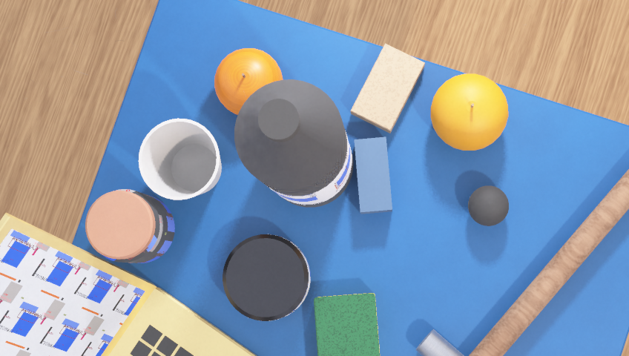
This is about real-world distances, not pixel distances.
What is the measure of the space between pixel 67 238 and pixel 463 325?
3.132ft

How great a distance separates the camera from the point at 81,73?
1.84 m

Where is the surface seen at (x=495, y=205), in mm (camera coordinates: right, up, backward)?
(174, -26, -1022)

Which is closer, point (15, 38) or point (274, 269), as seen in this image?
point (274, 269)

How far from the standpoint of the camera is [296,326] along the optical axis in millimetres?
1064

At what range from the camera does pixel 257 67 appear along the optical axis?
103.0cm

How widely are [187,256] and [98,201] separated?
127mm

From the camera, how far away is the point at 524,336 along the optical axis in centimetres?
104.7

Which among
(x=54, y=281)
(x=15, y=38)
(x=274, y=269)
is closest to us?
(x=54, y=281)

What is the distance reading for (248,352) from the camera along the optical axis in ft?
3.46

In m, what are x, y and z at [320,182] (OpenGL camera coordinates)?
(0.005, -0.003, -0.864)

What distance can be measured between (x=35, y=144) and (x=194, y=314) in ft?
2.87

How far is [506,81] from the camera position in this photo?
1.79 meters

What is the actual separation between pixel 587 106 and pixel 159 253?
0.96 metres

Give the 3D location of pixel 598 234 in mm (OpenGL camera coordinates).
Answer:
(275, -55, -1027)

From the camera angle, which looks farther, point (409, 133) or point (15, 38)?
point (15, 38)

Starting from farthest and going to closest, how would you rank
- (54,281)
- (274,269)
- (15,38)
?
1. (15,38)
2. (274,269)
3. (54,281)

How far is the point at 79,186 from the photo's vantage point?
1822mm

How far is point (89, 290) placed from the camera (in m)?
1.00

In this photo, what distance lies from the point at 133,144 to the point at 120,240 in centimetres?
14.1

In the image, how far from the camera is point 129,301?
3.439 ft

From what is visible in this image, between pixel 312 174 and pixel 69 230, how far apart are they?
1072 mm

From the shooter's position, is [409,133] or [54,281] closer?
[54,281]
